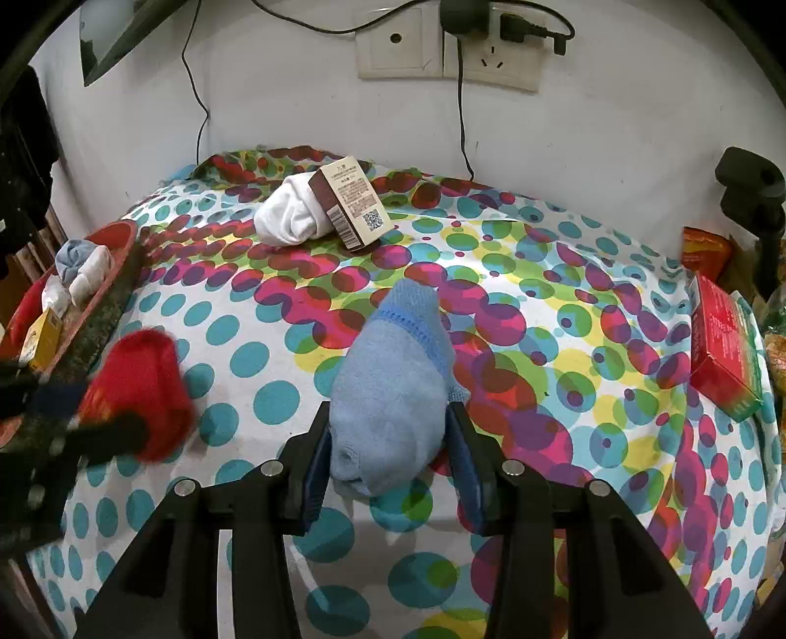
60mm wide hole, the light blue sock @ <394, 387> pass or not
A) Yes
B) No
A
